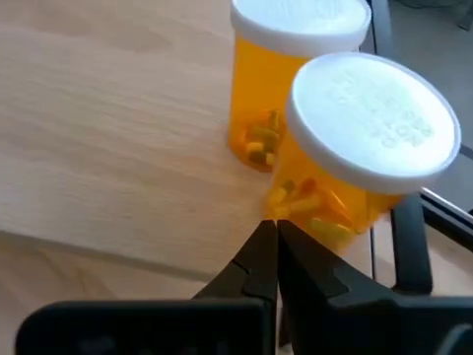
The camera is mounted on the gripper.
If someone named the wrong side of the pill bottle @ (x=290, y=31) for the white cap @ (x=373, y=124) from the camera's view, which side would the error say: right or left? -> left
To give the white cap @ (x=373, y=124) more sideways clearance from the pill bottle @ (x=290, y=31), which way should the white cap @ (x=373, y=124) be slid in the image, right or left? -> right
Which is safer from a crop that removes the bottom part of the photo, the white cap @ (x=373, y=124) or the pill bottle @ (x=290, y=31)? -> the pill bottle
